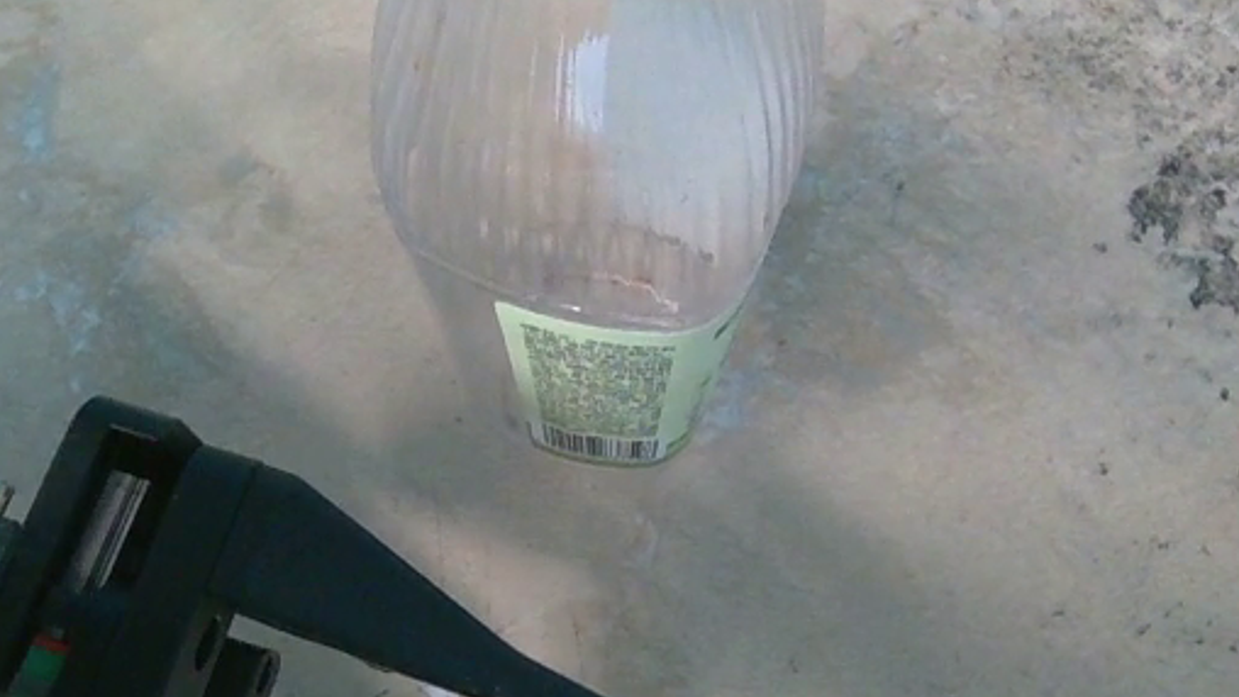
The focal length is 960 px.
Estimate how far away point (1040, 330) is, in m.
0.263
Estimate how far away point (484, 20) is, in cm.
9.9
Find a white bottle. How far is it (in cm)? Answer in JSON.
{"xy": [598, 42], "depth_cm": 9.7}
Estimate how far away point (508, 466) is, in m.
0.257
